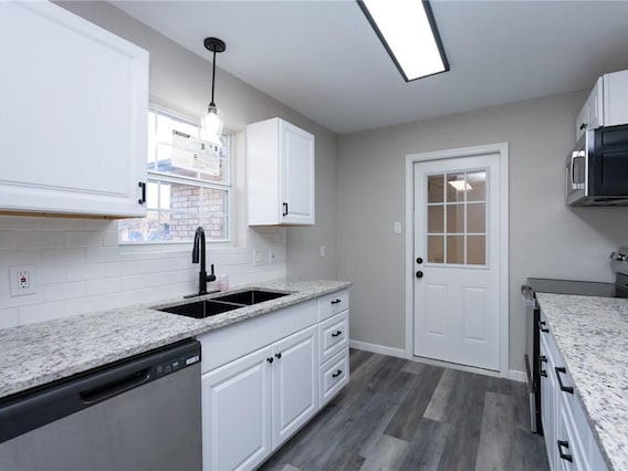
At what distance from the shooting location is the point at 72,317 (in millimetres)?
1538

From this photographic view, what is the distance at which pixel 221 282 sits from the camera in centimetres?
223

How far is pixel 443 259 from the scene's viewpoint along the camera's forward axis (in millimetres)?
3170

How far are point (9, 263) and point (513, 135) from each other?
3.50 metres

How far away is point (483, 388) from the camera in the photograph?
2642mm

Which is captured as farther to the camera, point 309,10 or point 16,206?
point 309,10

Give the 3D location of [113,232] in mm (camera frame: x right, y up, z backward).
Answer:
(-1047, 14, -1733)

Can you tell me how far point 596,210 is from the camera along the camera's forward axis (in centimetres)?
247

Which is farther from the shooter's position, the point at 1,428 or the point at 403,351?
the point at 403,351

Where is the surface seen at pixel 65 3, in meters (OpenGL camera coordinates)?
(-1.17, 1.10, -1.58)

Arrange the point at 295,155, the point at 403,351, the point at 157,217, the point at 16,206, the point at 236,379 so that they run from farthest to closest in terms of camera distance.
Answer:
the point at 403,351, the point at 295,155, the point at 157,217, the point at 236,379, the point at 16,206

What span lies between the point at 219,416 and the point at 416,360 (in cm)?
234

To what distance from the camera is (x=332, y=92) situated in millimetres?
2662

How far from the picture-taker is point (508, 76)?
7.72ft

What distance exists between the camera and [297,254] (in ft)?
10.1

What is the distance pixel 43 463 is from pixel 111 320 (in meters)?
0.63

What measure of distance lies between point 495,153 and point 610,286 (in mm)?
1396

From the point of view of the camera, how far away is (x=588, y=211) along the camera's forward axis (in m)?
2.50

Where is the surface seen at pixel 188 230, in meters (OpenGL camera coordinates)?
(-0.85, 0.03, -2.24)

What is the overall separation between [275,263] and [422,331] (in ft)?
5.54

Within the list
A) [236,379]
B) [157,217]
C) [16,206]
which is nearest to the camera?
[16,206]

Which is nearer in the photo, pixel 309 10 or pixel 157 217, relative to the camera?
pixel 309 10

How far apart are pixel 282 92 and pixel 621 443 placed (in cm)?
277
